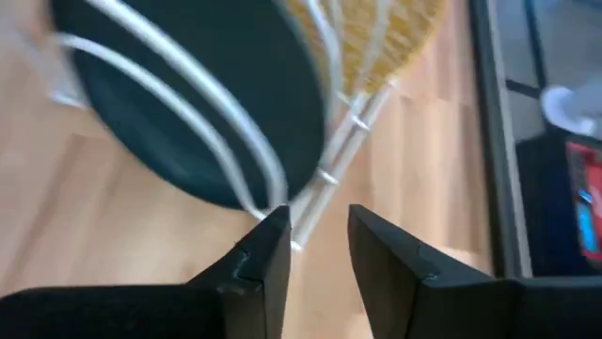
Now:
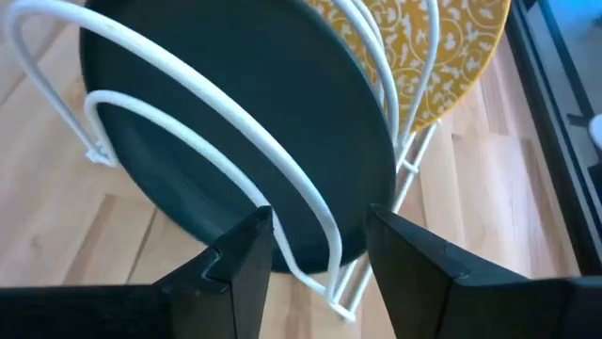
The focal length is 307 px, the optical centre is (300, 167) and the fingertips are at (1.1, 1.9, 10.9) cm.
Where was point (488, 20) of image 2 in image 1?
out of view
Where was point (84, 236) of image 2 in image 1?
[53, 175]
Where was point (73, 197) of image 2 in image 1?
[40, 136]
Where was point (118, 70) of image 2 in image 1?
[91, 21]
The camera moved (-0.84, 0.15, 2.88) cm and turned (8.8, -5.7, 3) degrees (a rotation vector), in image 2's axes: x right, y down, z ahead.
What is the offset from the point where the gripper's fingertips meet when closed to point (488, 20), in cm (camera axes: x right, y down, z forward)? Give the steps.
Match in image 1: out of view, so can't triangulate
Depth by eye ≈ 20.5 cm
Right of the camera ≈ 12.7 cm
Down from the camera ≈ -9.9 cm
Offset = (right, down, depth) − fingertips = (12.7, -9.9, 20.5) − (1.1, 1.9, 10.9) = (11.6, -11.8, 9.6) cm
Would the fingertips close on that exact spot? no
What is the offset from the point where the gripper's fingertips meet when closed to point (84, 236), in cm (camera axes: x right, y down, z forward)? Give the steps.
Match in image 1: (53, 175)
Lens distortion: small, but the parallax is too slight for a reliable depth
Depth by eye ≈ 23.5 cm
Right of the camera ≈ -16.8 cm
Down from the camera ≈ 5.4 cm
Offset = (right, down, depth) − fingertips = (-16.8, 5.4, 23.5) − (1.1, 1.9, 10.9) = (-17.9, 3.5, 12.6) cm
Would the fingertips close on that exact spot? no
